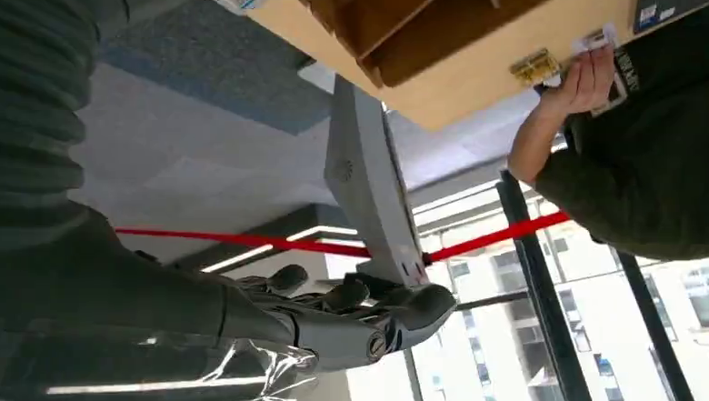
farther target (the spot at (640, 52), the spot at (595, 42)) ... the spot at (640, 52)
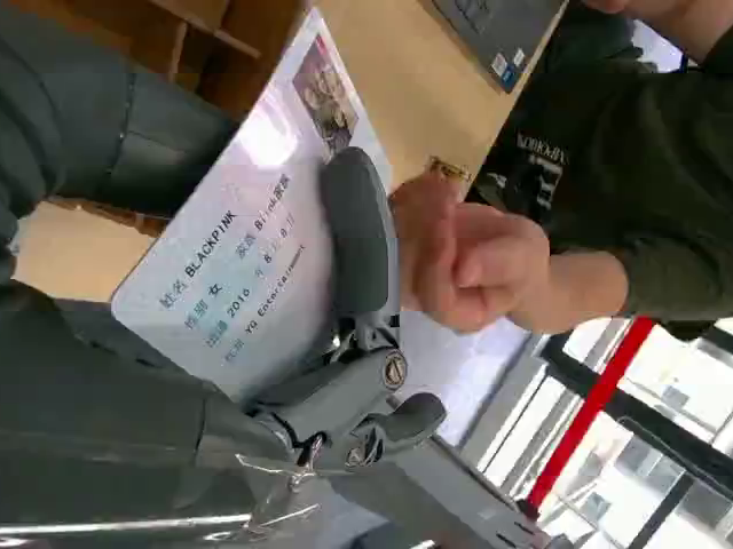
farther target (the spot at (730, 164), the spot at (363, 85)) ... the spot at (730, 164)
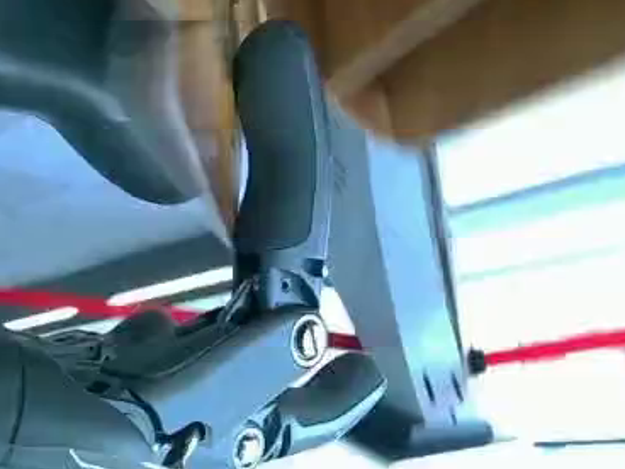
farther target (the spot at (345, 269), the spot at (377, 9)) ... the spot at (345, 269)
